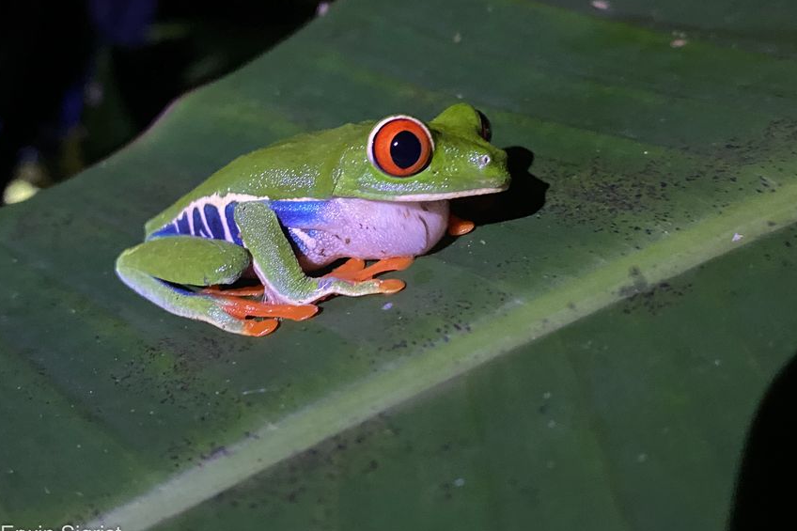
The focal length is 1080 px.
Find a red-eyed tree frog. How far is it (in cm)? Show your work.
Pixel: (313, 219)
Endpoints: (135, 289), (496, 148)
Size in the image = √((496 − 135)² + (289 − 148)²) = 388 px
Physical size ≈ 5.8 cm
Depth = focal length × physical size / size in the image = 1080 × 5.8 / 388 = 16.1 cm
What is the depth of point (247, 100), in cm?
20.5
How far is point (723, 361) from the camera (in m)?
0.131
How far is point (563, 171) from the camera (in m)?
0.168
